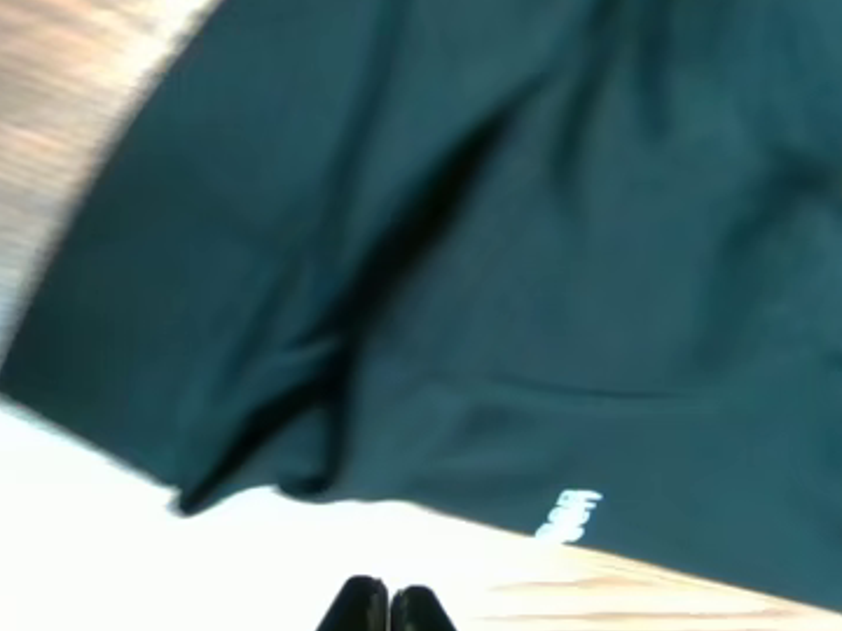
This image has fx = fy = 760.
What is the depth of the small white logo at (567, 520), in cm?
32.8
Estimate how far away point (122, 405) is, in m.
0.242
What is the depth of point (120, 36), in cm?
21.1
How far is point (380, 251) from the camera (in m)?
0.237
